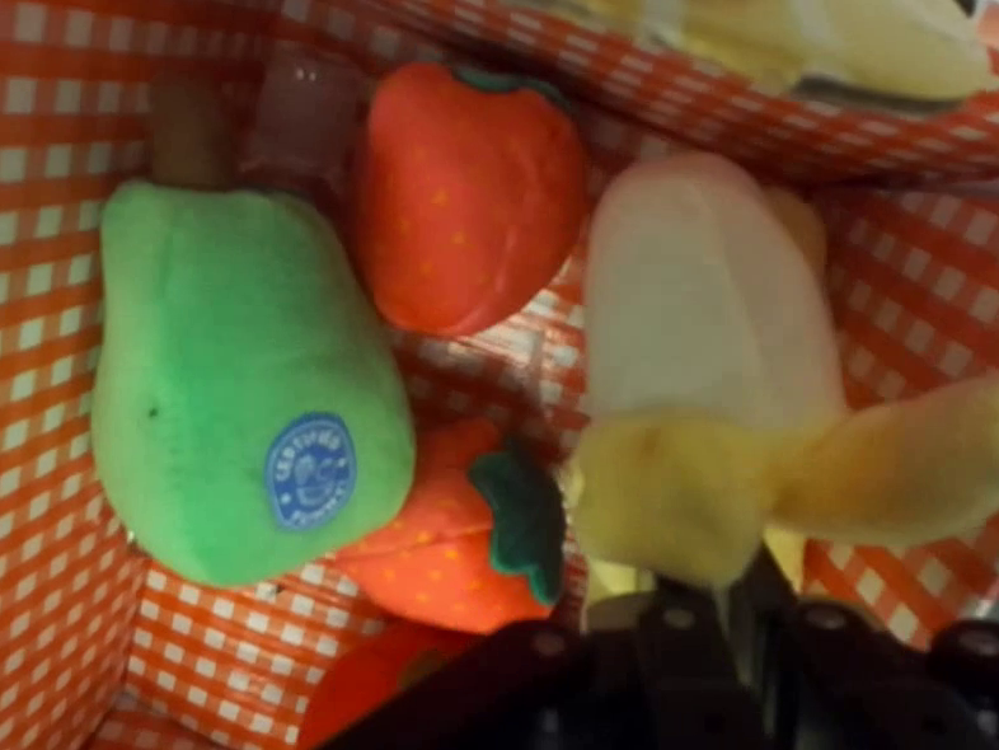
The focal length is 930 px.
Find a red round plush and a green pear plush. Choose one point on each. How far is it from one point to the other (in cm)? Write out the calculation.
Red round plush: at (470, 182), depth ≈ 17.0 cm
Green pear plush: at (249, 417), depth ≈ 16.4 cm
Difference across the image ≈ 5.8 cm
Depth difference = 17.0 - 16.4 = 0.6 cm
Distance = sqrt(difference across the image^2 + depth difference^2) = sqrt(5.8^2 + 0.6^2) = 5.8 cm
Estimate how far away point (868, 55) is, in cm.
9.4
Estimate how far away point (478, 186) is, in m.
0.170
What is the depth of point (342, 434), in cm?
17.6
